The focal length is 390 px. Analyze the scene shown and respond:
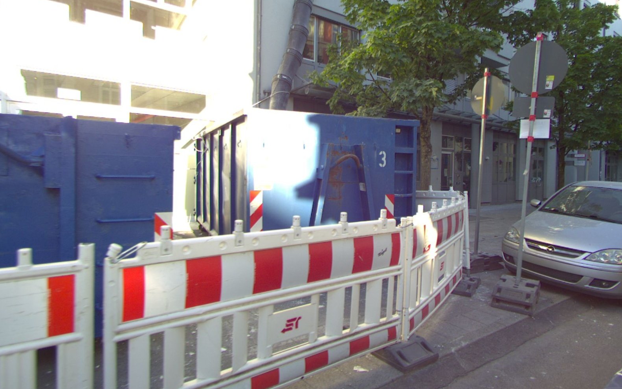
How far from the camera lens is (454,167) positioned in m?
16.1

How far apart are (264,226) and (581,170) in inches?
1246

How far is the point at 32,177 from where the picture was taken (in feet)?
8.71

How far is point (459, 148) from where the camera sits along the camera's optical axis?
62.3 feet

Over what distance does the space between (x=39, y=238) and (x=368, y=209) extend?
343 cm

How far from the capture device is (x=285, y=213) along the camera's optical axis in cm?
461

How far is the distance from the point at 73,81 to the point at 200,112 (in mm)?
3293

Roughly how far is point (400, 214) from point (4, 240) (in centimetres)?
415

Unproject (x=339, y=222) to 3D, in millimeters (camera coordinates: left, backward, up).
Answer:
(-353, -4885, -331)

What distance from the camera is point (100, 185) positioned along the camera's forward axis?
2.88m

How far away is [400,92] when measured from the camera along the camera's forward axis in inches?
261

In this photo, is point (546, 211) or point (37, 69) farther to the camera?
point (37, 69)

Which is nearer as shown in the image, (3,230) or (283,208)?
(3,230)

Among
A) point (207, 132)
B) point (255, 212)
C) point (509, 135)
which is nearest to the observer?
point (255, 212)

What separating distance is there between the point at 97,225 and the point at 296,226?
7.38 feet

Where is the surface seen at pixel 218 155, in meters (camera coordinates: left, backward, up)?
(1.47, -6.24, 0.61)

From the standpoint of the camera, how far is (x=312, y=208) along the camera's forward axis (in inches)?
186

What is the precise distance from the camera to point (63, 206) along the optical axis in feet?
8.61

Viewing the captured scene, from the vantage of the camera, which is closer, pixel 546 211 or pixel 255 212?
pixel 255 212

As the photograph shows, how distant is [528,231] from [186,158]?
8.20 m

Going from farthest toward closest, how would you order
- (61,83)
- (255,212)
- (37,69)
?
(61,83) > (37,69) > (255,212)

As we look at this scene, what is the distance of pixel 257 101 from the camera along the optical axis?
10.2 meters

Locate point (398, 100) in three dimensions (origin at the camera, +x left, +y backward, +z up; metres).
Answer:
(-1.75, -7.69, 1.80)
